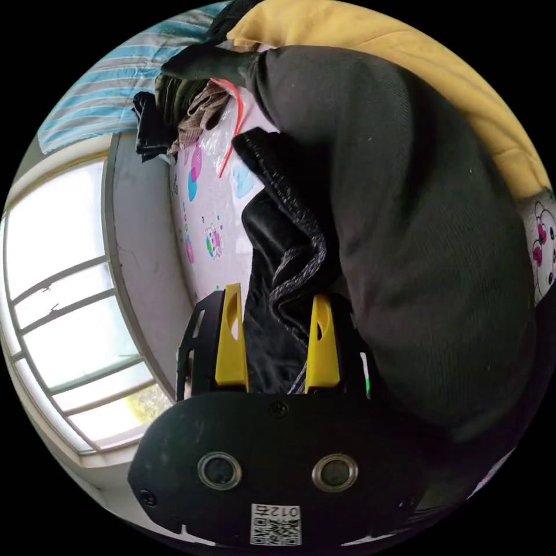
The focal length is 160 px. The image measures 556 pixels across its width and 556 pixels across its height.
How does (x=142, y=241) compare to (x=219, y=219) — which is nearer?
(x=219, y=219)

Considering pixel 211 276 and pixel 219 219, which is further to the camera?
pixel 211 276

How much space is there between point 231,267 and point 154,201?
1.034m

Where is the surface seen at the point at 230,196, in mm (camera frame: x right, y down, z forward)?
(-134, -239, 399)

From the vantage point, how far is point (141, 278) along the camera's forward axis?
930mm

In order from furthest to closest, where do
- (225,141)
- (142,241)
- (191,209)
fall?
(142,241)
(191,209)
(225,141)

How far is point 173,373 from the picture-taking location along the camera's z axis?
3.693 ft

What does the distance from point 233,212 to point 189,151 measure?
1.915 ft

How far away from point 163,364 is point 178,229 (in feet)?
3.612

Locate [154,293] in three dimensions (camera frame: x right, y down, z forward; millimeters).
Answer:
(-944, 83, 1010)

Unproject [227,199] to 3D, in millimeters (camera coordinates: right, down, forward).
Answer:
(-150, -240, 419)

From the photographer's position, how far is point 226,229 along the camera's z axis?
0.466 metres

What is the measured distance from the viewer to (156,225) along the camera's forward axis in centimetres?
95.7

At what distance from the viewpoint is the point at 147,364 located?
1.139 metres

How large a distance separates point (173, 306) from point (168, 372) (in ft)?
2.016

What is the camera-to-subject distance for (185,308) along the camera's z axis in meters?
1.199

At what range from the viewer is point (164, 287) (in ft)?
3.488

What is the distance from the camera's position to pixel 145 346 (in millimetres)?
961

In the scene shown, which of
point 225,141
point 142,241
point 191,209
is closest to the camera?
point 225,141

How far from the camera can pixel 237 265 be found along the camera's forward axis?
470 millimetres

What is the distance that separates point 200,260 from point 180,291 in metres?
0.614

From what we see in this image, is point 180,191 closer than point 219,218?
No

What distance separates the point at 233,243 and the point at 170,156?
0.915m
